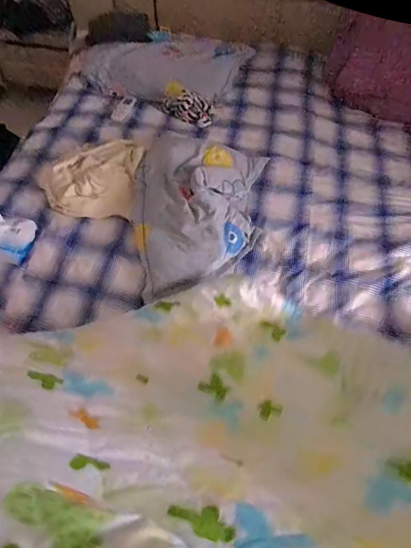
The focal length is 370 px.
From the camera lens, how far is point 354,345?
2.650 feet

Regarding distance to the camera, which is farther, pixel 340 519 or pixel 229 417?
pixel 229 417

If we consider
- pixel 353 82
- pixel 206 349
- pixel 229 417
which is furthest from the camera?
pixel 353 82

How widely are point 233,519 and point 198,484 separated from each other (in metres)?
0.065

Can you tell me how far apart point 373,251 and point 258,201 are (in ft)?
1.245

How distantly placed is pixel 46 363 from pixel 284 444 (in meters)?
0.416

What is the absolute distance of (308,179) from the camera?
1.260 meters

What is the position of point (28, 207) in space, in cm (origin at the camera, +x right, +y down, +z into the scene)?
(-56.5, -21.0, 116.9)

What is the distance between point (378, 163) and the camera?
1.320m

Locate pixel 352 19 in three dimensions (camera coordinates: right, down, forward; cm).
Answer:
(59.3, -102.5, 148.2)

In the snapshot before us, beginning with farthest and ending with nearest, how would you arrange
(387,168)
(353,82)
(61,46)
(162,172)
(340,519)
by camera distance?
(61,46)
(353,82)
(387,168)
(162,172)
(340,519)

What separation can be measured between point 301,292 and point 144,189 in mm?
567

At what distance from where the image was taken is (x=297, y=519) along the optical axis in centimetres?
39.2

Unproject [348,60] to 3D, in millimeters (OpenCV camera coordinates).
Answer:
(591, -881, 1519)

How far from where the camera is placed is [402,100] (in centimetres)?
145.8

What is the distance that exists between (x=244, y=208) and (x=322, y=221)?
251 mm

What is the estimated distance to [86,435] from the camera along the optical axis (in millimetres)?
472

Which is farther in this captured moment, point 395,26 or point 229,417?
point 395,26

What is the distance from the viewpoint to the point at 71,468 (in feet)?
1.330

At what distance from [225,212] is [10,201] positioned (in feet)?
2.293

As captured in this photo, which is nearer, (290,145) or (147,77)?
(290,145)

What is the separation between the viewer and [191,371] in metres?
0.744

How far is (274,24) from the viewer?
1.653 meters
